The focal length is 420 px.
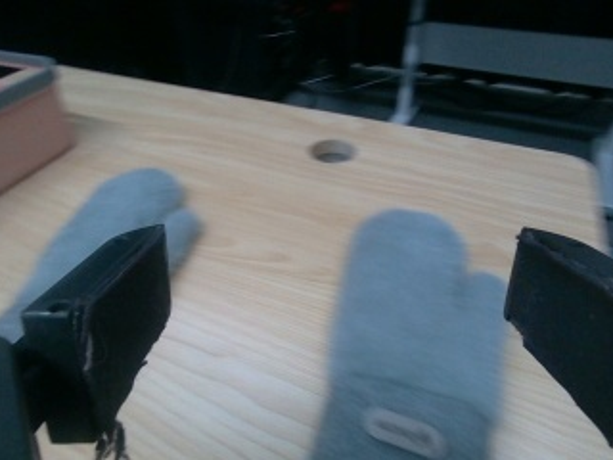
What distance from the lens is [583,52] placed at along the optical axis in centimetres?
135.5

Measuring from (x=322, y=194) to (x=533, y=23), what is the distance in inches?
58.65

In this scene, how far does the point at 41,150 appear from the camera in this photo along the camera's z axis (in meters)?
0.421

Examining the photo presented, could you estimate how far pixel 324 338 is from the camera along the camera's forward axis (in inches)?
10.69

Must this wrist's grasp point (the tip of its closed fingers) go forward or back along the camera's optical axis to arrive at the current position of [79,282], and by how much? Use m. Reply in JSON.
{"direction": "back", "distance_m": 0.044}

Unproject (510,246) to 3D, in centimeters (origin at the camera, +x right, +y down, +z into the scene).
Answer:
(16.2, 1.3, 33.4)

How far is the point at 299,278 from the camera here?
0.311m

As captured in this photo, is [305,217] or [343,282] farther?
[305,217]

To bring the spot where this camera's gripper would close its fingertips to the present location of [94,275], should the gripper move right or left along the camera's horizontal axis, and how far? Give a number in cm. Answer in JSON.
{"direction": "left", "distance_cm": 4.3}

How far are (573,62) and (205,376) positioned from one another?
1597mm

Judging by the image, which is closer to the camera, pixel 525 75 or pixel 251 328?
pixel 251 328

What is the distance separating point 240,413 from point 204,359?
0.044 metres

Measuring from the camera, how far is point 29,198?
1.278 ft

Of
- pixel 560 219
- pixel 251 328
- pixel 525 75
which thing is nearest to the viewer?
pixel 251 328

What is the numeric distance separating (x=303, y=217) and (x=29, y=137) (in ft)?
0.945

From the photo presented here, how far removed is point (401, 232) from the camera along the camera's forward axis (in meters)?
0.302

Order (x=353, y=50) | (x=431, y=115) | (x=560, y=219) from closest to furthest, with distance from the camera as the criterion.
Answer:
(x=560, y=219)
(x=431, y=115)
(x=353, y=50)

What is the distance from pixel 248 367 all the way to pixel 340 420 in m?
0.075

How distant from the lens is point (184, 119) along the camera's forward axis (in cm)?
51.0

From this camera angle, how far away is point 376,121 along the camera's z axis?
1.626 ft

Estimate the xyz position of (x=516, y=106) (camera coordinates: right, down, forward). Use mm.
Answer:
(888, -524, 1779)

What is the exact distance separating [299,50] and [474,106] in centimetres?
81.9

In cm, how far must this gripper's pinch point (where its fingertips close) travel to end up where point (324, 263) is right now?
21.0

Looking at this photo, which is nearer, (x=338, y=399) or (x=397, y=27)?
(x=338, y=399)

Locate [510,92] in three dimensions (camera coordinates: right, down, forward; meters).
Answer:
(0.917, -0.616, 1.887)

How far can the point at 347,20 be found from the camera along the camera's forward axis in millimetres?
1838

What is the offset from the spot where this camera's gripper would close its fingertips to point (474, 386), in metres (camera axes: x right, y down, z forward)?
(0.083, 0.075, 0.110)
